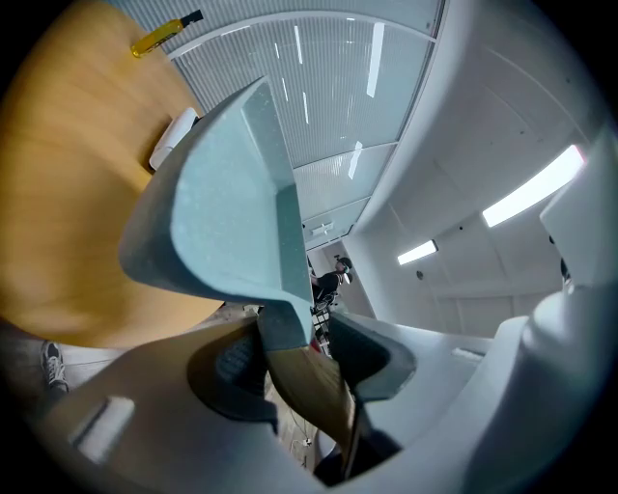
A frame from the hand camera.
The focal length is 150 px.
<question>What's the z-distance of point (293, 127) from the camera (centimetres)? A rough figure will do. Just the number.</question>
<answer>84</answer>
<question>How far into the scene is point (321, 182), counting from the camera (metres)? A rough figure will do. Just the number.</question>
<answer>1.52</answer>
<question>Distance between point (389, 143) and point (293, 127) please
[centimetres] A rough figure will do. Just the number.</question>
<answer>109</answer>
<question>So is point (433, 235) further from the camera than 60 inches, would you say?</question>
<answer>Yes</answer>
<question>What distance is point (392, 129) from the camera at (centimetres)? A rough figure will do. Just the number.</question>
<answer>108</answer>
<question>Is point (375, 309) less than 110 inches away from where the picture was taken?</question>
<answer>No</answer>
